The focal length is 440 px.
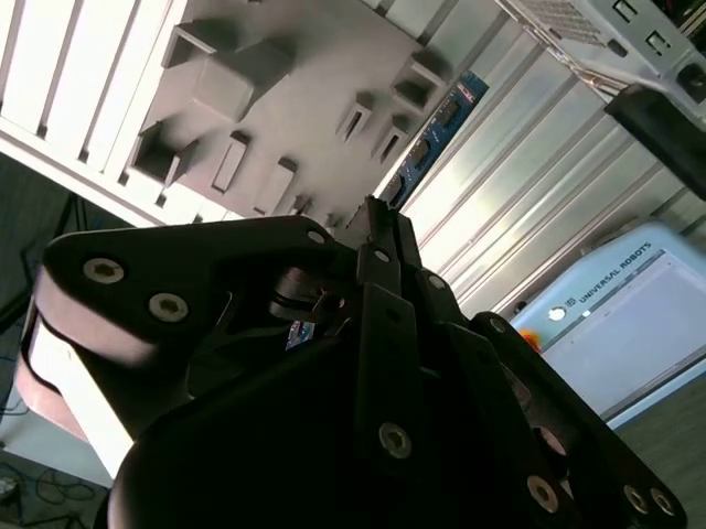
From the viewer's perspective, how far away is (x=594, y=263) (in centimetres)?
40.0

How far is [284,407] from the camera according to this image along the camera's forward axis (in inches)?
2.80

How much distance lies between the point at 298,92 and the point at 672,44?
258mm

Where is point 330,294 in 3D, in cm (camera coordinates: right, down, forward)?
(-0.5, 0.9, 11.3)

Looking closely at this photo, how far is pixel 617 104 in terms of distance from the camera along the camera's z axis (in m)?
0.240

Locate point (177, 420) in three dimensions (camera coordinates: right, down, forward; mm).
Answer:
(-25, 23, 61)

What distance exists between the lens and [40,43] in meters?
0.360

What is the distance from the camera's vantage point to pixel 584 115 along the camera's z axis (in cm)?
36.7

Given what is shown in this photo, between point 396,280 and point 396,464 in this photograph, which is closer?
point 396,464

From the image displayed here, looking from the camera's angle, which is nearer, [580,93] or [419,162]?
[419,162]

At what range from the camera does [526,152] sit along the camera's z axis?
386 millimetres

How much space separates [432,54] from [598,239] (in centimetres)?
23.8

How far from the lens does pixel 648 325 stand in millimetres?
456

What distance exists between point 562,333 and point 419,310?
0.386 metres

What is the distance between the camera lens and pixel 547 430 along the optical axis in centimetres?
10.4

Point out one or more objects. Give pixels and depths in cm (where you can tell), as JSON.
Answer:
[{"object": "tablet", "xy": [630, 315], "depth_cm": 44.4}, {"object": "stick", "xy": [437, 131], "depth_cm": 16.7}, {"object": "tray", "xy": [287, 77]}, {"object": "case", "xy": [618, 45], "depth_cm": 19.9}]

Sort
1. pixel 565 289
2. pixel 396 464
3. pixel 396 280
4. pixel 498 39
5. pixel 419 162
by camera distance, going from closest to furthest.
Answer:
pixel 396 464
pixel 396 280
pixel 419 162
pixel 498 39
pixel 565 289

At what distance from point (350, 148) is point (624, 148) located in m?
0.241
